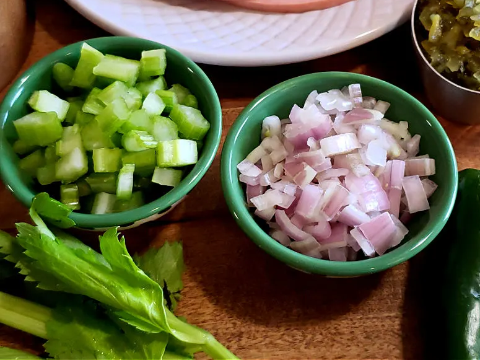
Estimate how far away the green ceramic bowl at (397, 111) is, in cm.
20.4
